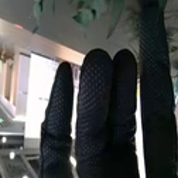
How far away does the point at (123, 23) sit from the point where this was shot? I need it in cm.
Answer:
Approximately 17.5 cm.
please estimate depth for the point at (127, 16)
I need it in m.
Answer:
Estimated at 0.158 m.
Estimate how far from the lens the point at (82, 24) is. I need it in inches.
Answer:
The camera is 6.5 in from the point at (82, 24).
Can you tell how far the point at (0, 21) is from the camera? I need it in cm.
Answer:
It's 27.8 cm away.
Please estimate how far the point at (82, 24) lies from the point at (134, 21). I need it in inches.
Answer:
They're about 2.1 in apart.
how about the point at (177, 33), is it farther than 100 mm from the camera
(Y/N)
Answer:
Y
